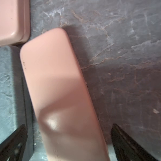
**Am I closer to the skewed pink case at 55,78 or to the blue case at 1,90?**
The skewed pink case

